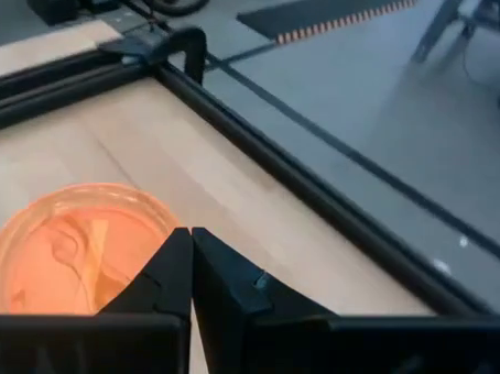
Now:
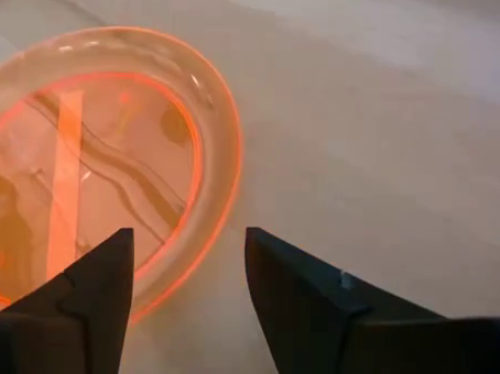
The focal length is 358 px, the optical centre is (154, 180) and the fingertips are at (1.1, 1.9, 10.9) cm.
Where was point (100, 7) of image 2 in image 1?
[128, 164]
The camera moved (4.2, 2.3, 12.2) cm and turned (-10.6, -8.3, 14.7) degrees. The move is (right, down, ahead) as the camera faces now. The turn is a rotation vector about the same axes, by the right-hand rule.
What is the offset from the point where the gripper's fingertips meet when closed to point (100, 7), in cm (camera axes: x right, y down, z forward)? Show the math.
In image 1: (128, 164)
Lens distortion: small
With the camera's turn undone = (128, 164) rotated by (10.6, 8.3, -14.7) degrees = (168, 98)
Parallax in y = 98 − 7 = 91 px
Pixels from centre = 98 − 180 = -82 px
Depth = (focal length × move down − pixels from centre × move ahead) ÷ parallax = (358 × 2.3 − (-82) × 12.2) ÷ 91 = (823.4 − (-1000.4)) ÷ 91 = 1823.8 ÷ 91 = 20.0 cm
Right of the camera = (x − centre x) × depth ÷ focal length = (100 − 154) × 20.0 ÷ 358 = -3.0 cm
Down from the camera = (y − centre y) × depth ÷ focal length = (7 − 180) × 20.0 ÷ 358 = -9.7 cm
From the fingertips = (right, down, depth) − fingertips = (-3.0, -9.7, 20.0) − (1.1, 1.9, 10.9) = (-4.1, -11.6, 9.1) cm
Would the fingertips close on that exact spot? no
